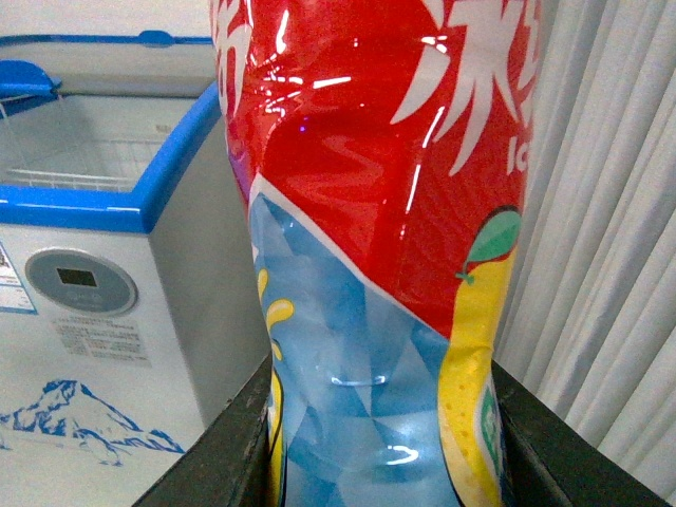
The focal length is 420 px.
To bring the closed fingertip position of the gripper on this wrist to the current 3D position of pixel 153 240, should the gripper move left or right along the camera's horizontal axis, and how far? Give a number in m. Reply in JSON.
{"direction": "left", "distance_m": 0.160}

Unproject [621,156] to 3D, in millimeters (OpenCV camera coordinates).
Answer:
(265, -95, 390)

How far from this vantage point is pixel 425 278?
62 mm

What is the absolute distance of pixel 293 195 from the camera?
63 mm

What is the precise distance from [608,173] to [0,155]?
848 mm

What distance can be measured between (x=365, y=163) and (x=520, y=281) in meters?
0.669

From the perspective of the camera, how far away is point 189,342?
424 mm

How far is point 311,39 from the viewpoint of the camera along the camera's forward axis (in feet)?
0.199

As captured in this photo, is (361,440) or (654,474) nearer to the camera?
(361,440)

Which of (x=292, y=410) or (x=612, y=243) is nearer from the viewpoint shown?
(x=292, y=410)

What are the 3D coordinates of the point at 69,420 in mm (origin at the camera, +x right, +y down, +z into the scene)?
(-327, 198, 506)

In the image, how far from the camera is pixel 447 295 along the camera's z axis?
63mm

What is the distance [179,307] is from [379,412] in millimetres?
370

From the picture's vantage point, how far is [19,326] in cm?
41.9

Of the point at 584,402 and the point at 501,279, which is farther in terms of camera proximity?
the point at 584,402

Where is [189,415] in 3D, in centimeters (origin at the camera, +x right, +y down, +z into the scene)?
(-16.6, 17.5, 46.6)

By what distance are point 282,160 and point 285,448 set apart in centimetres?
4.5

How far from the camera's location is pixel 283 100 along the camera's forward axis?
0.063 meters

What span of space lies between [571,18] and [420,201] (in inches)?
22.34

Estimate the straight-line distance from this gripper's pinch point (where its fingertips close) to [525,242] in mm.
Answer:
615

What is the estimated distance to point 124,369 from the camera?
1.424ft

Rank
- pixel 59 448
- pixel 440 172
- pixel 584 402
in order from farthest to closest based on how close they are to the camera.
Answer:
pixel 59 448 > pixel 584 402 > pixel 440 172

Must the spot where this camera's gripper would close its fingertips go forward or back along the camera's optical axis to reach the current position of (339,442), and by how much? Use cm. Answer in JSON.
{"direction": "back", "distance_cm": 3.8}

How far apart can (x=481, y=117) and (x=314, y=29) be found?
0.090ft

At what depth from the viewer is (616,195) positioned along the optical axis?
39.7cm

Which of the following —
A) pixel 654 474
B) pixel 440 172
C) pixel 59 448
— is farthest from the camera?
pixel 59 448

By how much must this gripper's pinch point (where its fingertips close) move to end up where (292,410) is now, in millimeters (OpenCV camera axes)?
(-15, 2, -33)
